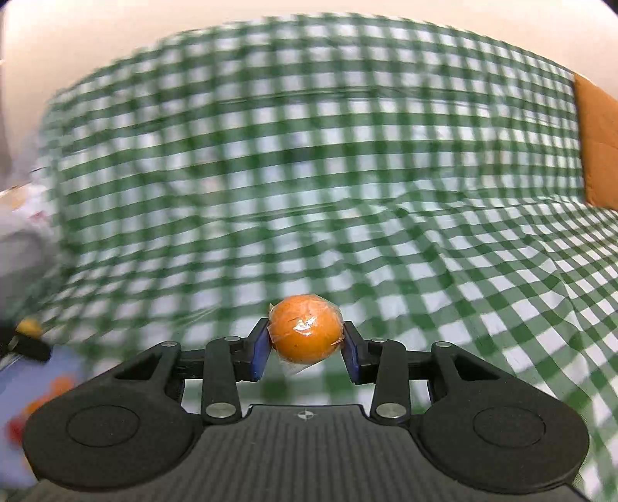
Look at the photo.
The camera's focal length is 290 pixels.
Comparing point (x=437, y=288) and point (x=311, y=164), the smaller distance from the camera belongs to point (x=437, y=288).
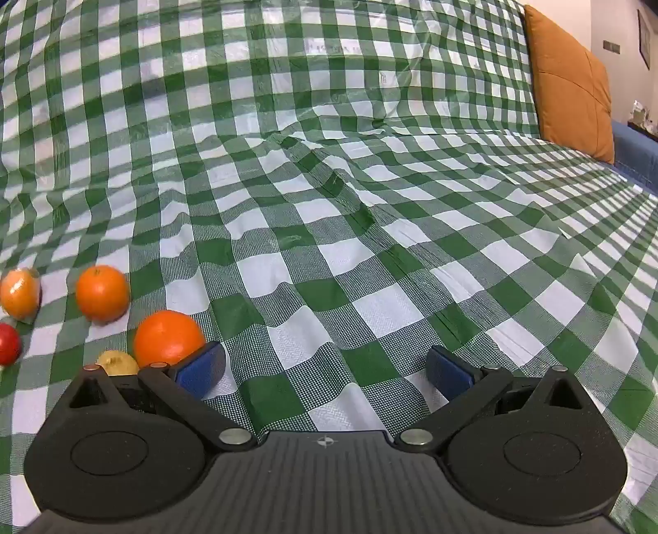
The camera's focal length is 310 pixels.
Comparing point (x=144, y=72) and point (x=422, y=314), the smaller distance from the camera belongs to point (x=422, y=314).
